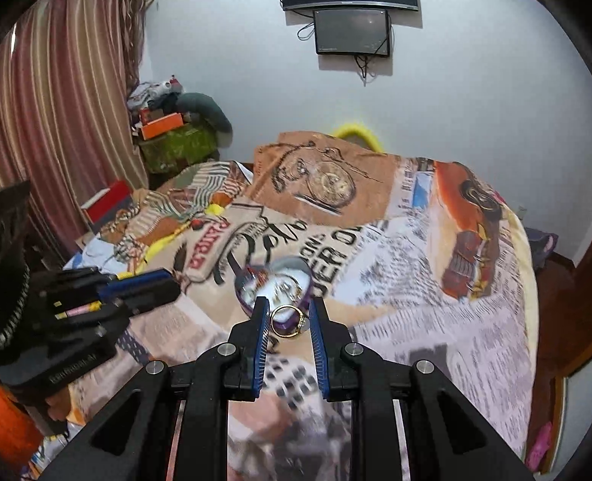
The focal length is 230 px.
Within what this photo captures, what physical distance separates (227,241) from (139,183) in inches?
62.96

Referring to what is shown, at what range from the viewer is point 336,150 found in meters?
0.64

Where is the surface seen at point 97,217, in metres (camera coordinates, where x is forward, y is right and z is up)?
(0.849, -0.972, 0.121)

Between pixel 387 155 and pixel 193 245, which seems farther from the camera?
pixel 387 155

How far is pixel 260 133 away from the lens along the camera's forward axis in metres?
1.51

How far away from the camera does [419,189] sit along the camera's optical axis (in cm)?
60.1

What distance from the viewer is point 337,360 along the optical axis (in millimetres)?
74

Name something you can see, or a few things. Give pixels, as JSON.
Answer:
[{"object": "gold ring", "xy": [288, 322]}, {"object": "orange sleeve", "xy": [10, 425]}]

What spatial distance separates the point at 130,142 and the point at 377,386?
1925mm

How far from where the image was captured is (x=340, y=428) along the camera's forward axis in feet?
0.50

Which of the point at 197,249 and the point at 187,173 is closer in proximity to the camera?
the point at 197,249

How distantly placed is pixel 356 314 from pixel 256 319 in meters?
0.20

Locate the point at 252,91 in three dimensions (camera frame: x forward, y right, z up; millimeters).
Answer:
(1316, -279, 991)

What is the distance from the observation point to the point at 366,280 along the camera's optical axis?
1.025 ft

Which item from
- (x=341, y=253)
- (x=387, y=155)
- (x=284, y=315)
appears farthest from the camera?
(x=387, y=155)

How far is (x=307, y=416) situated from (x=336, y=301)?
0.518ft

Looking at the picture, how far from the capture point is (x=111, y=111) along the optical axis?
111.4 centimetres

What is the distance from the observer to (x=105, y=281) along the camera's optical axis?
0.425 ft
